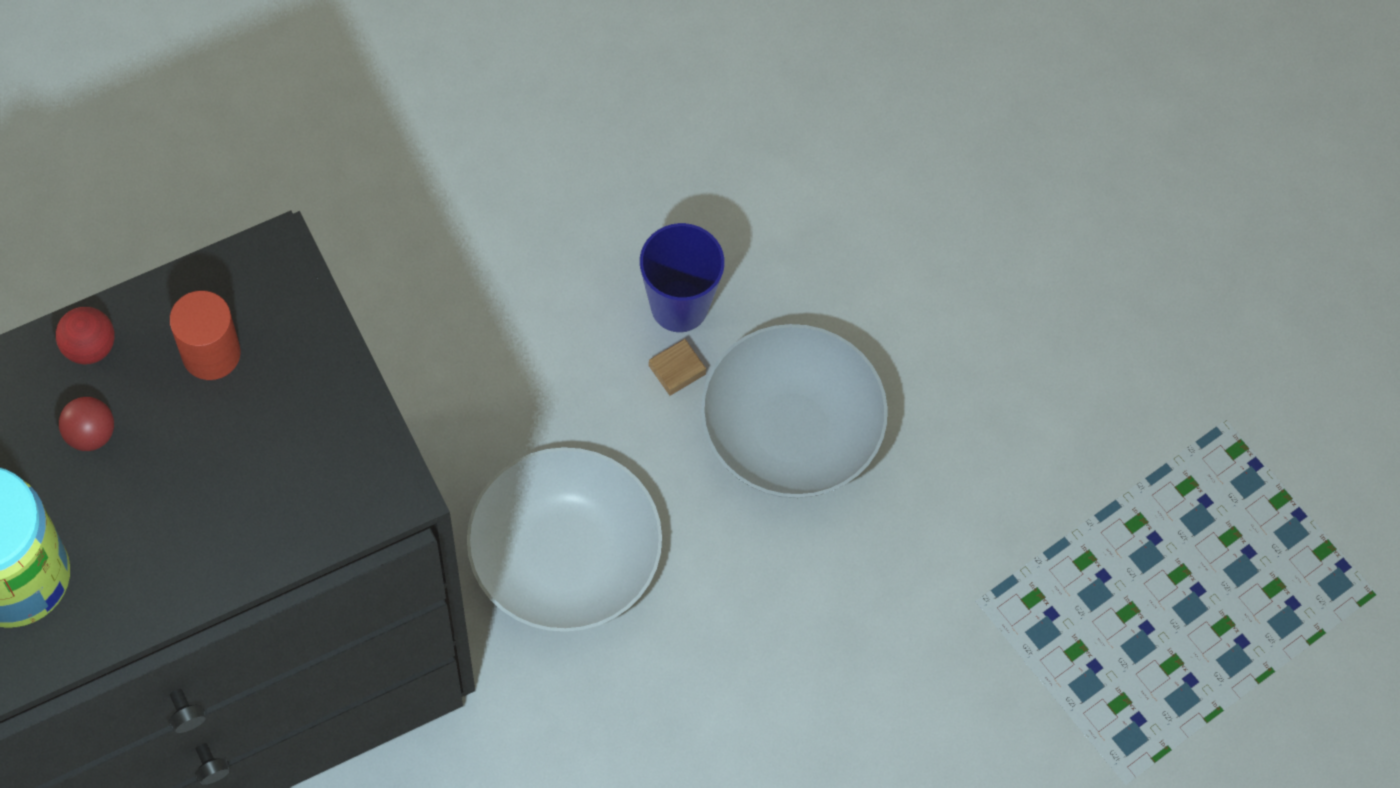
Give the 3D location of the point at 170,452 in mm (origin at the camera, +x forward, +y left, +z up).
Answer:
(2188, 392, -43)

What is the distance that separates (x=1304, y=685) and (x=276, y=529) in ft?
3.205

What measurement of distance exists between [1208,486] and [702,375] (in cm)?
47.3

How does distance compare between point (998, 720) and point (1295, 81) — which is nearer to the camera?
point (998, 720)

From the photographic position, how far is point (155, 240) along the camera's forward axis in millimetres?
2759

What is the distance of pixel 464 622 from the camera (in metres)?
2.419

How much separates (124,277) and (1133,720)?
1007 mm

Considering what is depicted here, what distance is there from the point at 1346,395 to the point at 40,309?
1.209 metres

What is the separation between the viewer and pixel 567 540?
2.654 metres

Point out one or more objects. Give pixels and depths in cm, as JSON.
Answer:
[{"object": "cylinder", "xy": [205, 335], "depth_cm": 215.4}]

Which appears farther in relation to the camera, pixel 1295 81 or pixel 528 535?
pixel 1295 81

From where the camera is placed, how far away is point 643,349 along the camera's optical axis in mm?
2731

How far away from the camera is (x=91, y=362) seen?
2.194 metres

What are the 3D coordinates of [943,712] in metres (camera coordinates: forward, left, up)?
(2.607, -0.215, -0.281)

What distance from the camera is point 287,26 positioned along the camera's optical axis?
284.9 centimetres

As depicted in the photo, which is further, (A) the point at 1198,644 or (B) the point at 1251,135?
(B) the point at 1251,135

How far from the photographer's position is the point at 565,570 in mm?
2643

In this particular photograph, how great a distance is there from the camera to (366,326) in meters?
2.732
